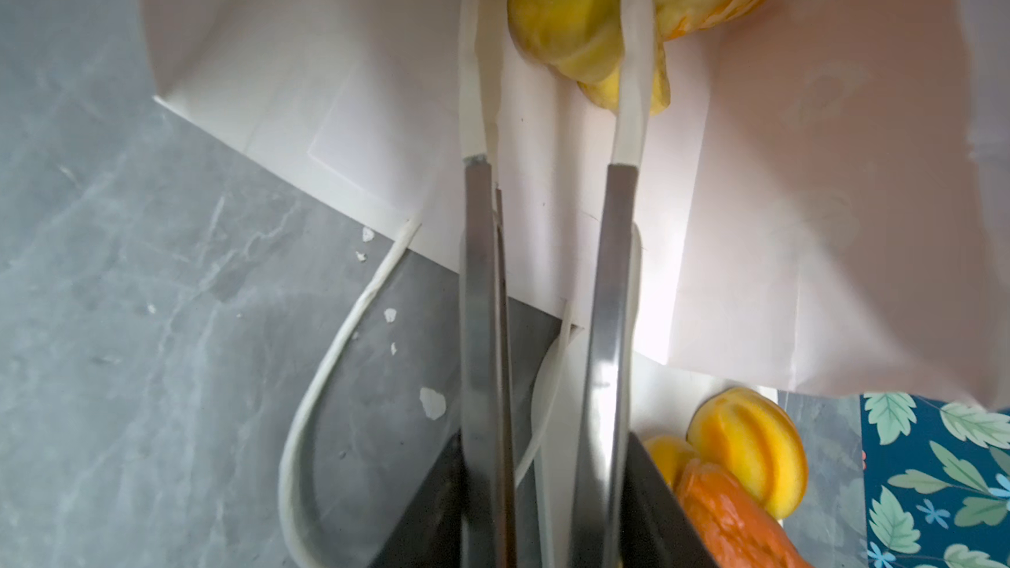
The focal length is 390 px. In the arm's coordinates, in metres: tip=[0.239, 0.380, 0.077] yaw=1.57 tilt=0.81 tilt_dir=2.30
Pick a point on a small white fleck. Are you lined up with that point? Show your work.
Small white fleck: pixel (432, 399)
Going straight down, the gripper lands at: (537, 452)
Offset right in the picture ~ 0.001 m
Offset up in the picture ~ -0.007 m (measured in the arm's xy plane; from this camera angle, the point appears above the landing spot)
Picture right, in the arm's axes = (cos(yaw), sin(yaw)) = (cos(1.57), sin(1.57)) = (0.001, 1.000)
Picture up, in the arm's axes = (-sin(yaw), cos(yaw)) = (-1.000, 0.001)
Move = offset right * picture right + offset up * picture up = 0.001 * (0.001, 1.000) + (-0.007) * (-1.000, 0.001) = (0.007, 0.001) m
Target = tip + move = (0.239, 0.380) + (0.007, 0.001) = (0.246, 0.381) m
Length of the move = sqrt(0.007**2 + 0.001**2) = 0.007 m
Lined up (within 0.02 m)? 0.007 < 0.02, so yes
